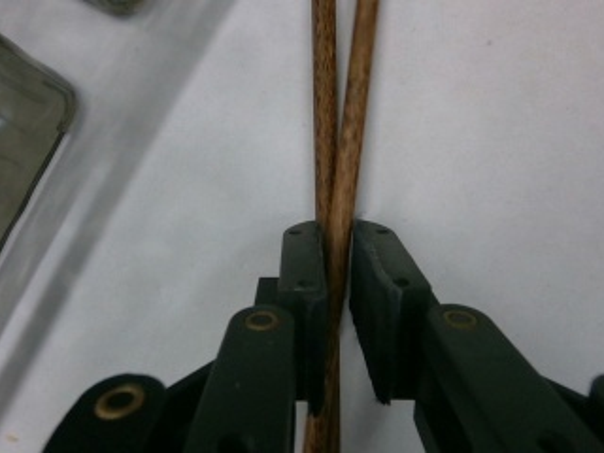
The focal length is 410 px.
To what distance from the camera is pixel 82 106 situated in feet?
0.411

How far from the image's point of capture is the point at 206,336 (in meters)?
0.115

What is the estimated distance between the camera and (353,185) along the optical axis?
11.3cm

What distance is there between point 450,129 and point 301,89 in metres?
0.044

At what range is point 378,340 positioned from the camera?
0.251ft

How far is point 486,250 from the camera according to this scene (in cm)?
11.0

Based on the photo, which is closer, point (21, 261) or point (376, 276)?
point (376, 276)

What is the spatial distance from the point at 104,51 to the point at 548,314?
0.149 meters

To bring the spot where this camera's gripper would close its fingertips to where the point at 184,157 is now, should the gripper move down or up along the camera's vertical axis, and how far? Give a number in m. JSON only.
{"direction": "up", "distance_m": 0.028}

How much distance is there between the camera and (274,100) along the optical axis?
0.393 feet

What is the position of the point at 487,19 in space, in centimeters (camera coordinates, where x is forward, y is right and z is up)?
(11.6, 5.3, 5.9)

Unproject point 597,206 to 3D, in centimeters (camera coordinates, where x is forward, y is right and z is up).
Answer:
(10.8, 7.8, 0.5)

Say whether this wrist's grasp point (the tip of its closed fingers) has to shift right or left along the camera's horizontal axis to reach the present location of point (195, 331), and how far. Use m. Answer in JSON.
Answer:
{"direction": "left", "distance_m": 0.040}

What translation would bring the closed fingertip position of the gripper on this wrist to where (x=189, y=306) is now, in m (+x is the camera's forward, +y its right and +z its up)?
(0.003, -0.041, -0.015)

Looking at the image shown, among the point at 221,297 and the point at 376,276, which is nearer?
the point at 376,276

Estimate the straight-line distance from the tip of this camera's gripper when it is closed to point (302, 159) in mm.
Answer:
28

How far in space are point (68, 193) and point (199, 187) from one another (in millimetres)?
41

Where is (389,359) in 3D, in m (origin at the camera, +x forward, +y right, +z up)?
(0.074, 0.016, -0.024)

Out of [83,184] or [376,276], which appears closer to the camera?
[376,276]

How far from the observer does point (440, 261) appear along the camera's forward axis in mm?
111

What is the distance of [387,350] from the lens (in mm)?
74

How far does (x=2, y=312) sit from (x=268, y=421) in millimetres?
112

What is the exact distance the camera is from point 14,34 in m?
0.130

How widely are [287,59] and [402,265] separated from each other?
2.92 inches
